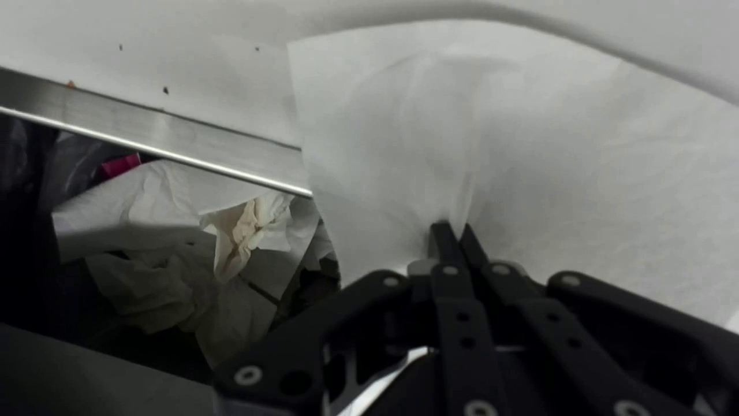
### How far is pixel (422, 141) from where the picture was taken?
0.160 meters

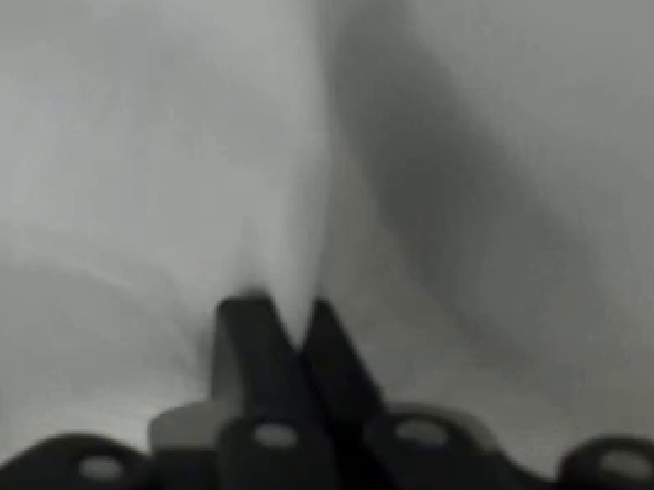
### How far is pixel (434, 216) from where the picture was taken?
0.175 meters

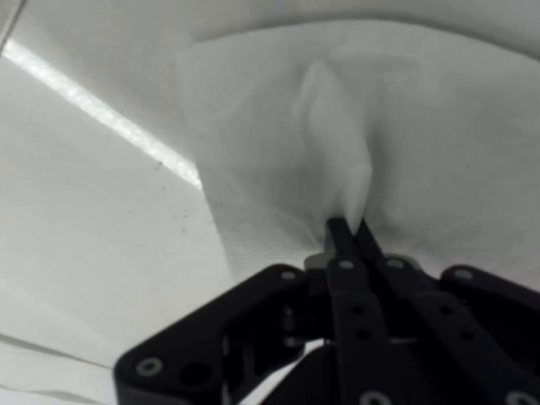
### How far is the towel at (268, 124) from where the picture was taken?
0.159 meters

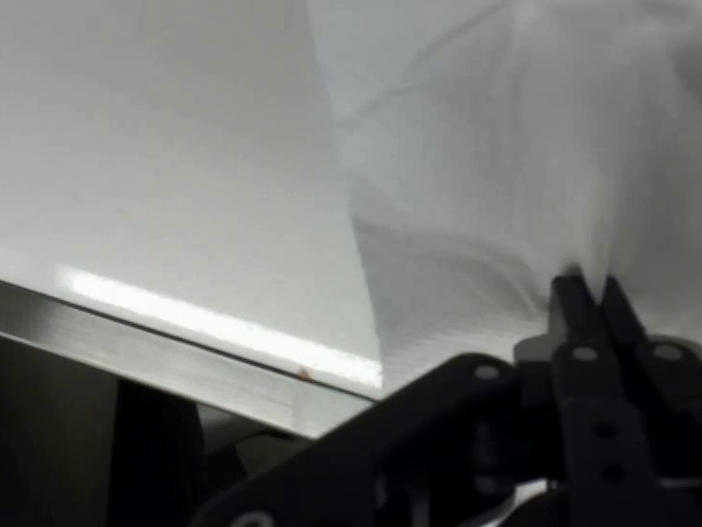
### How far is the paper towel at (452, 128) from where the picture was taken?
0.163 meters

